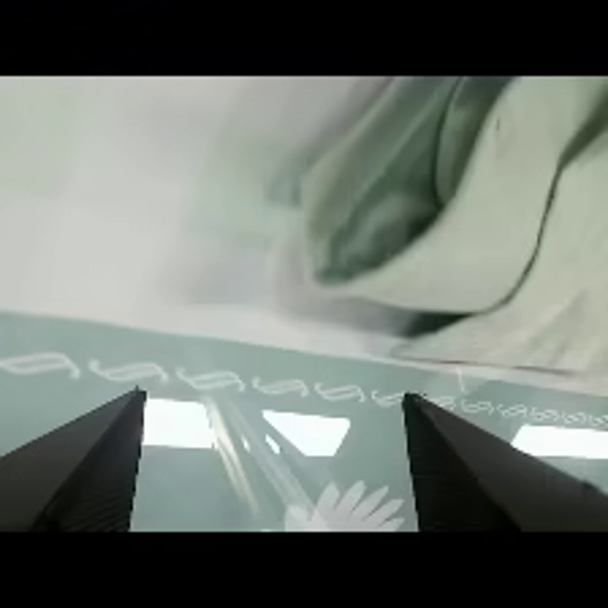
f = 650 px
1. What is the distance between the spot at <568, 291> and the spot at <427, 278>, measured point to point (inches)?
4.1 in
2. Could you check if the spot at <568, 291> is closer to the camera than 9 in? Answer yes or no.
no
3. Checking: how far is the spot at <541, 109> from my camera right now (inches)?
10.2 in
4. Please report the distance between the lens and the spot at <50, 164>. Answer in inches.
7.6 in
5. Which one is closer up, the spot at <427, 278> or the spot at <207, 213>?
the spot at <207, 213>
